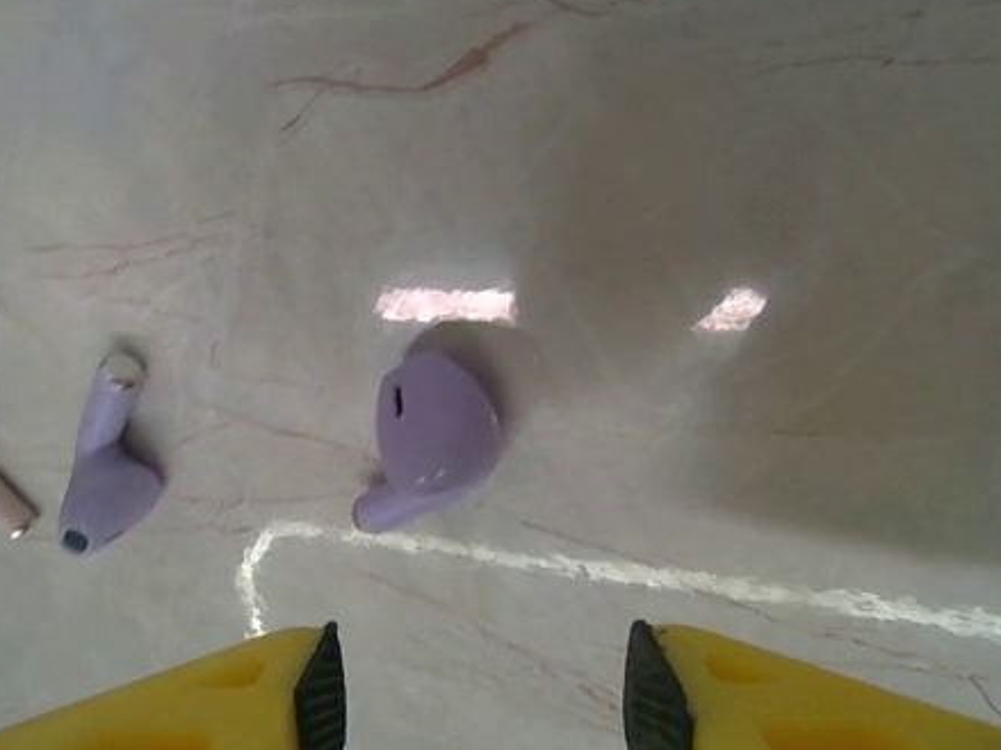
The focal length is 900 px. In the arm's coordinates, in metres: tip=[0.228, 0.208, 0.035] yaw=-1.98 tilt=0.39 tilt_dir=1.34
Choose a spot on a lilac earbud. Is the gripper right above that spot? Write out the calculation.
Lilac earbud: at (441, 443)
Where the gripper would land: (557, 513)
Error right in the image ≈ -0.012 m
Error up in the image ≈ 0.015 m
Image right, in the arm's axes = (cos(yaw), sin(yaw)) = (cos(-1.98), sin(-1.98)) = (-0.398, -0.917)
Image up, in the arm's axes = (-sin(yaw), cos(yaw)) = (0.917, -0.398)
Move = error right × image right + error up × image up = -0.012 × (-0.398, -0.917) + 0.015 × (0.917, -0.398) = (0.019, 0.005) m
New position = tip + move = (0.228, 0.208) + (0.019, 0.005) = (0.247, 0.213) m
Distance to move = √(0.019² + 0.005²) = 0.01965 m
Lined up (within 0.02 m)? 0.01965 < 0.02, so yes
